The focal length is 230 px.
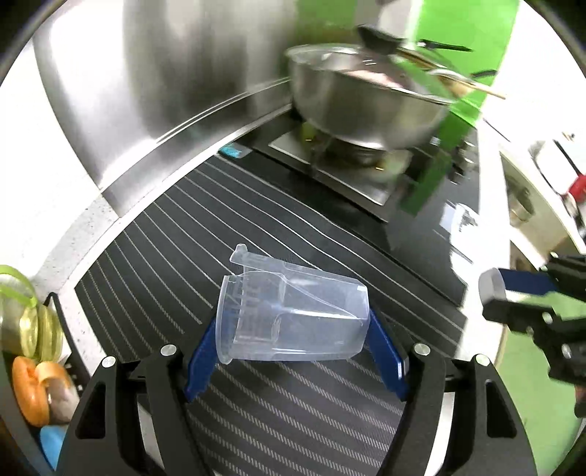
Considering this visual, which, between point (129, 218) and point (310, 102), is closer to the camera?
point (310, 102)

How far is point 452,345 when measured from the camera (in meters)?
0.199

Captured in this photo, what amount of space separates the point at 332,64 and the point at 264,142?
0.178 metres

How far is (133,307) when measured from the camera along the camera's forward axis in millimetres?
201

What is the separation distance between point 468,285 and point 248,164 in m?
0.353

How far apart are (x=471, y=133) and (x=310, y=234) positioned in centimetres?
69.4

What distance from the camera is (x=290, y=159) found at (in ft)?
1.003

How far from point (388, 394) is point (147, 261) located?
0.305m

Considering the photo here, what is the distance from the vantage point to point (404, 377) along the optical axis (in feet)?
0.206

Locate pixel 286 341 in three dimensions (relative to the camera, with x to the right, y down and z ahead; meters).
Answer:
(-0.004, 0.041, 0.094)

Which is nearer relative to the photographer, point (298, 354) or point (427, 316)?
point (298, 354)

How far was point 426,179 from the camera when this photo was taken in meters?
0.317

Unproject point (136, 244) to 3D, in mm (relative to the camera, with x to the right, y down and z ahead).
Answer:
(-204, -5, 239)

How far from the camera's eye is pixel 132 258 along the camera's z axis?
230 mm

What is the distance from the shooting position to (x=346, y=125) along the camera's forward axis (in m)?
0.214

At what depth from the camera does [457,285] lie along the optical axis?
23.2cm

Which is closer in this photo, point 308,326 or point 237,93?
point 308,326
